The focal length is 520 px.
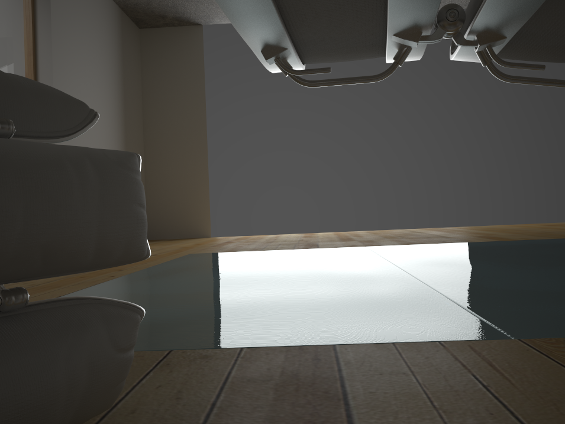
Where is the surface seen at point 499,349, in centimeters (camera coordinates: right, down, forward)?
(33, 21, 81)

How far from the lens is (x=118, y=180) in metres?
0.52

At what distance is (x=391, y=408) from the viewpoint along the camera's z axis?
0.59 m

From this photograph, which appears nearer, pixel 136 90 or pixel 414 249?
pixel 414 249

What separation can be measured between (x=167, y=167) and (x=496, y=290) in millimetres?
5054

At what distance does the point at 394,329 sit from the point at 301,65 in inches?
25.9

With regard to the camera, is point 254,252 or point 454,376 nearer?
point 454,376

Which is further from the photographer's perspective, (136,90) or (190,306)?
(136,90)

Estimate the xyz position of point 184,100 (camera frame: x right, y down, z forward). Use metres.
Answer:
(-1.12, -1.29, 6.00)

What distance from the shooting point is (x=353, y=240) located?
160 inches

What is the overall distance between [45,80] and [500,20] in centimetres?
417

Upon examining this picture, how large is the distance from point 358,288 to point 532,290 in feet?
1.48

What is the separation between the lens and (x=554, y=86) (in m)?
0.40

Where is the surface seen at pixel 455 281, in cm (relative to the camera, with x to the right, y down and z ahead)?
(52, 21, 157)

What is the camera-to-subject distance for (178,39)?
601cm

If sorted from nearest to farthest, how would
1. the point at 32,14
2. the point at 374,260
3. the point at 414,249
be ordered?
the point at 374,260 < the point at 414,249 < the point at 32,14

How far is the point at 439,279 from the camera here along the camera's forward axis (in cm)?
163

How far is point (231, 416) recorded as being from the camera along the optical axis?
59cm

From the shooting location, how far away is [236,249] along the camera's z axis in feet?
11.6

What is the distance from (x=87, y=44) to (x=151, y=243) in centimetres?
192

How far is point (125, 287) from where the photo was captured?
1774 millimetres

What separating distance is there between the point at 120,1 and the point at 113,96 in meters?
0.99

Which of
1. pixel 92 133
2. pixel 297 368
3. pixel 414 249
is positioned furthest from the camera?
pixel 92 133
